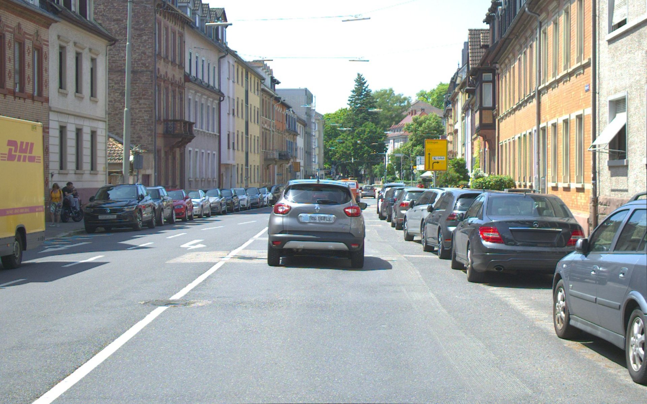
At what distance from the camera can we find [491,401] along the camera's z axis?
8.15m

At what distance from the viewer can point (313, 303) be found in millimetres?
14268

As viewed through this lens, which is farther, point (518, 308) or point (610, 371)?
point (518, 308)

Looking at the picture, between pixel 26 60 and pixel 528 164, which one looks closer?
pixel 26 60

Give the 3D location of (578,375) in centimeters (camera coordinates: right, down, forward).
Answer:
(208, 143, 936)

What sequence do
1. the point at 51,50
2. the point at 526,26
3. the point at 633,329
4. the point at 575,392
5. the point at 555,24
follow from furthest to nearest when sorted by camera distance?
1. the point at 526,26
2. the point at 51,50
3. the point at 555,24
4. the point at 633,329
5. the point at 575,392

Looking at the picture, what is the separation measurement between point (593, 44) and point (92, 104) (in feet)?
81.3

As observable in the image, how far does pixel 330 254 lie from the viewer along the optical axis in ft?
68.1

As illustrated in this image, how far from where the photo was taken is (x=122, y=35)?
53.1m

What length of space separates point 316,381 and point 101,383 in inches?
64.1

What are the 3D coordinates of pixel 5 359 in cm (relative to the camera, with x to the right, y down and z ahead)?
(-269, 136, 982)

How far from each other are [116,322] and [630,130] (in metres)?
18.5

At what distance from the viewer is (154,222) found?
38.8 m

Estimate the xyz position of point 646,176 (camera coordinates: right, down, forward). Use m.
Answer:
(7.06, -0.47, 25.09)

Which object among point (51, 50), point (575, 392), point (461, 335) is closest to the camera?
point (575, 392)

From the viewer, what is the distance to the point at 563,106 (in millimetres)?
36826

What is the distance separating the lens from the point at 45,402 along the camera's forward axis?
8013 millimetres

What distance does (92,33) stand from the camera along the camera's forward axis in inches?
1954

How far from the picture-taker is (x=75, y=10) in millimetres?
45242

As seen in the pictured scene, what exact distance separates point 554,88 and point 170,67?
31511mm

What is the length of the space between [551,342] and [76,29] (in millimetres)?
38979

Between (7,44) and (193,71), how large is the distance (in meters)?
33.5

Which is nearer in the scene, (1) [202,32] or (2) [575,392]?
(2) [575,392]
